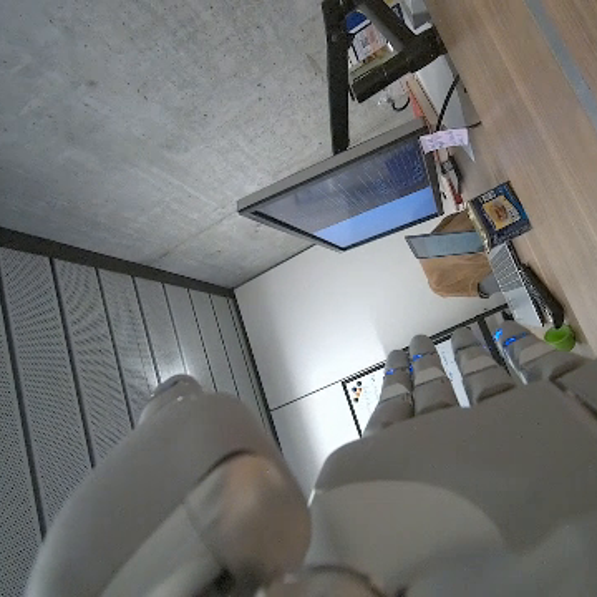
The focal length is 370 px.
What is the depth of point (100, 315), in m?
1.66
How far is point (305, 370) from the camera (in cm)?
246.7
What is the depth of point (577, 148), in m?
0.33
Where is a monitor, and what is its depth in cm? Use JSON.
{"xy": [359, 196], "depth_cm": 81.8}
